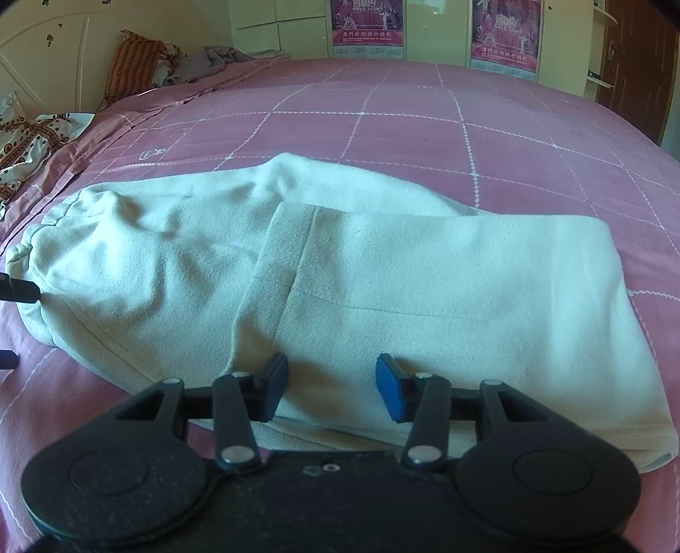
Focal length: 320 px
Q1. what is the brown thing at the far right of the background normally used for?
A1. it looks like a door, which is used for getting in and out of a room.

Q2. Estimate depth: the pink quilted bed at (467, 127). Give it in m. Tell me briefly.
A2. The depth is 0.376 m.

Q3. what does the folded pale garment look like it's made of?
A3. it looks like a soft, thick fabric, maybe fleece or cotton.

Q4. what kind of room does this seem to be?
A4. a bedroom

